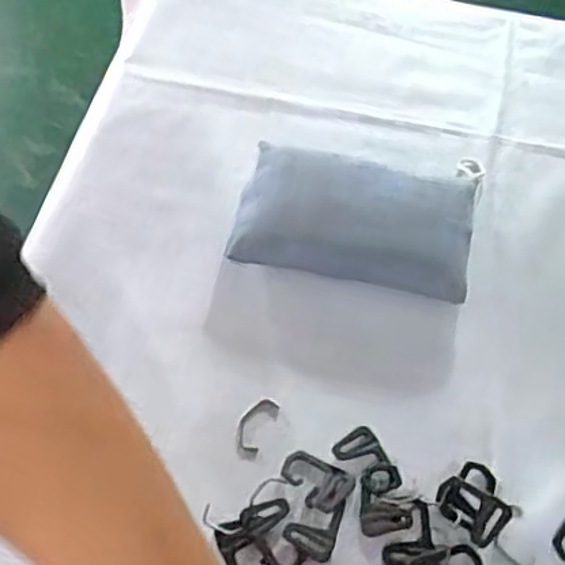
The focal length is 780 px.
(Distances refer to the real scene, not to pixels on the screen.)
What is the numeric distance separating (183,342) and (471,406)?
0.630 ft

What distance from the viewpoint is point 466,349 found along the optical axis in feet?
1.714

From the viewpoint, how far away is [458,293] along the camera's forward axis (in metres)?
0.538

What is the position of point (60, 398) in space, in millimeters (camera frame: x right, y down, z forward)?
(-74, 39, 261)

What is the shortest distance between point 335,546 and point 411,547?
0.045 metres

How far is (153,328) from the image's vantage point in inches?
20.20

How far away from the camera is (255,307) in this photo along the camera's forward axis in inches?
20.77

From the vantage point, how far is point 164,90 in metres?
0.651

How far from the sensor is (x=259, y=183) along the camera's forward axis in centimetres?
55.3

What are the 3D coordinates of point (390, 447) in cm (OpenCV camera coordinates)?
(6.7, 10.3, 48.4)

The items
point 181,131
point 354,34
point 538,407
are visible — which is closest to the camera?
point 538,407

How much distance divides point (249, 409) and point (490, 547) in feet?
0.544

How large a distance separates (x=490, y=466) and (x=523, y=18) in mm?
455

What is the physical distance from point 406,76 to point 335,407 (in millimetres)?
315

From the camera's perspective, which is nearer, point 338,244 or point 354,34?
point 338,244

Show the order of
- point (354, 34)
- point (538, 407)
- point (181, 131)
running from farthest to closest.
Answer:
point (354, 34)
point (181, 131)
point (538, 407)

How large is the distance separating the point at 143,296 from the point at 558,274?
29.9 centimetres

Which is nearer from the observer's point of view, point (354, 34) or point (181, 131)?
point (181, 131)

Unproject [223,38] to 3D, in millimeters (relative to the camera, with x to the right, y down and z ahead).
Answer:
(-51, -213, 685)

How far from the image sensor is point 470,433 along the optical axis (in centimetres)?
48.9

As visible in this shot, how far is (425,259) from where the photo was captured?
0.540 m

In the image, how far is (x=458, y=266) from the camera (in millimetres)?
539

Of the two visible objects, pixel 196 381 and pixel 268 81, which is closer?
pixel 196 381
